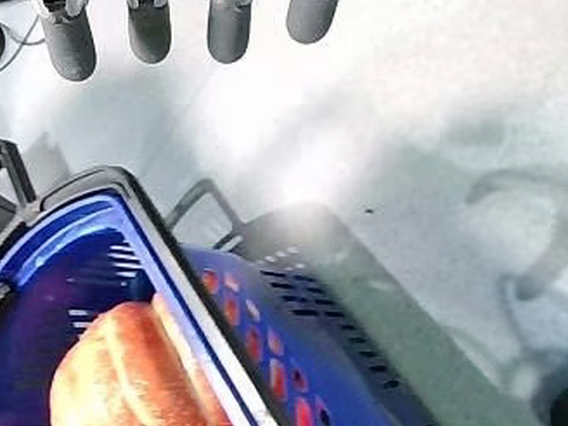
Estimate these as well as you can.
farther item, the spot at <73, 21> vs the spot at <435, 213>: the spot at <435, 213>
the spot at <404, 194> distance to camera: 684 mm
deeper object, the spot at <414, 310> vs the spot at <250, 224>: the spot at <250, 224>
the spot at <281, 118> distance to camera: 783 mm
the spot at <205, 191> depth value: 833 mm
